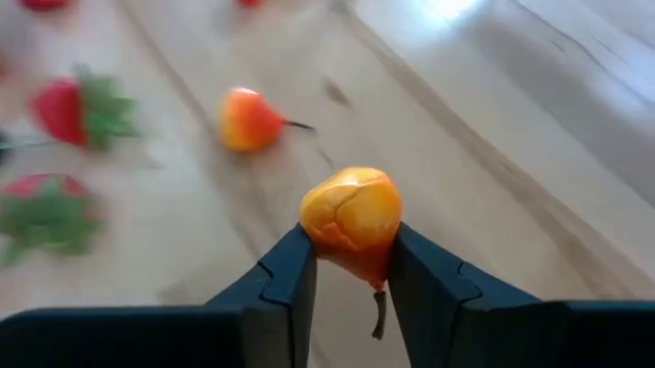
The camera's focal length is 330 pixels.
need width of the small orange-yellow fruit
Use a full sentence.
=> The real-world width of the small orange-yellow fruit is close to 2.8 cm.
